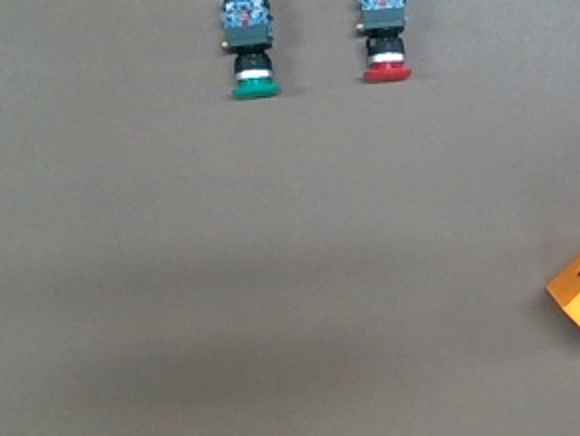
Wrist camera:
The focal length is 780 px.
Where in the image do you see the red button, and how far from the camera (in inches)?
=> (389, 37), 23.7 in
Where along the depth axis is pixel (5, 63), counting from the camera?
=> 26.4 in or so.
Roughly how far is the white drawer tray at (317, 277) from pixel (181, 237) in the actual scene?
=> The camera can't see the white drawer tray from here.
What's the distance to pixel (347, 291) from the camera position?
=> The camera is 25.9 in from pixel (347, 291).
